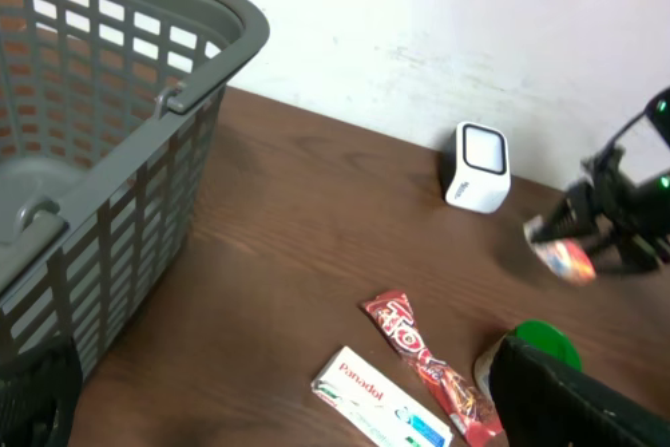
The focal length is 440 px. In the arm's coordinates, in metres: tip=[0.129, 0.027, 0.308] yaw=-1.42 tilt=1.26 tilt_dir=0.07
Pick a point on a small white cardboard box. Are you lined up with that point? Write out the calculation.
Small white cardboard box: pixel (396, 422)
Going straight down, the gripper lands: below the image
Offset right in the image ≈ 0.178 m
Offset up in the image ≈ 0.100 m
Image right, in the arm's axes = (cos(yaw), sin(yaw)) = (cos(-1.42), sin(-1.42)) = (0.150, -0.989)
Image up, in the arm's axes = (-sin(yaw), cos(yaw)) = (0.989, 0.150)
Move = offset right × image right + offset up × image up = 0.178 × (0.150, -0.989) + 0.100 × (0.989, 0.150) = (0.126, -0.161) m
Target = tip + move = (0.129, 0.027) + (0.126, -0.161) = (0.255, -0.134) m
Length of the move = √(0.126² + (-0.161)²) = 0.204 m
Lined up (within 0.02 m)? 0.204 ≥ 0.02, so no
